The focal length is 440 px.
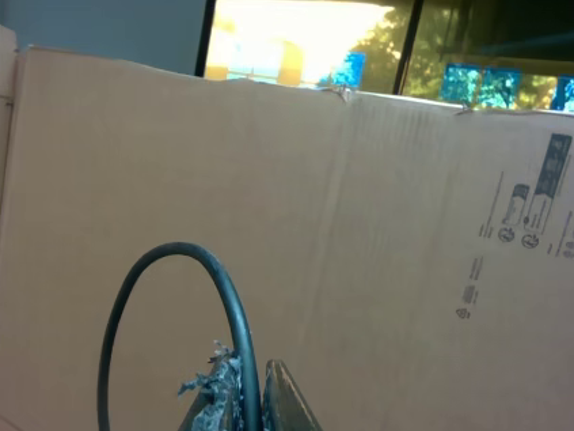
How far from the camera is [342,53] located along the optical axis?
10.507ft

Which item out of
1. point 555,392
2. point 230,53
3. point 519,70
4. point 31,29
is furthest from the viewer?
point 230,53

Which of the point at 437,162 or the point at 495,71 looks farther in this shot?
the point at 495,71

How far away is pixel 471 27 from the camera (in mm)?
3003

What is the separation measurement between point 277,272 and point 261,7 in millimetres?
3206

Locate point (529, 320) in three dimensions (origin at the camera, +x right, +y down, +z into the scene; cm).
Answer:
(26.8, 11.6, 50.1)

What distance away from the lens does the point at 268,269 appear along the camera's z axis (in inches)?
24.77

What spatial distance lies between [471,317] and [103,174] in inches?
23.97

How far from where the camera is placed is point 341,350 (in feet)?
1.943

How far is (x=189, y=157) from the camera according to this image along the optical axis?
0.674 m

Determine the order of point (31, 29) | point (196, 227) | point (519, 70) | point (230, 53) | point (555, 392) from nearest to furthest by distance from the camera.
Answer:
point (555, 392), point (196, 227), point (31, 29), point (519, 70), point (230, 53)

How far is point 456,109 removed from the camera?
1.713 ft

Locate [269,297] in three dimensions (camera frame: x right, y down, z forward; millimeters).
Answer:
(-26, 117, 630)

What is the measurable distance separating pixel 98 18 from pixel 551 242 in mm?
3009

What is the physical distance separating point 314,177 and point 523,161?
0.243m

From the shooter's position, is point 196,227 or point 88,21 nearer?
point 196,227

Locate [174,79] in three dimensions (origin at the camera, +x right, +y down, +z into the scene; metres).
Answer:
(-0.177, -0.212, 0.678)

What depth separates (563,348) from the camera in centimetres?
48.9

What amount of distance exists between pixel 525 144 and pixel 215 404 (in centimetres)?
51.7

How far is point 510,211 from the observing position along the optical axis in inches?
19.84

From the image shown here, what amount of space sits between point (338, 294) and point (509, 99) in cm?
288.7

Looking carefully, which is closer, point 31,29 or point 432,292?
point 432,292

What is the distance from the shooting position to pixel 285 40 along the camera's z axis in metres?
3.317
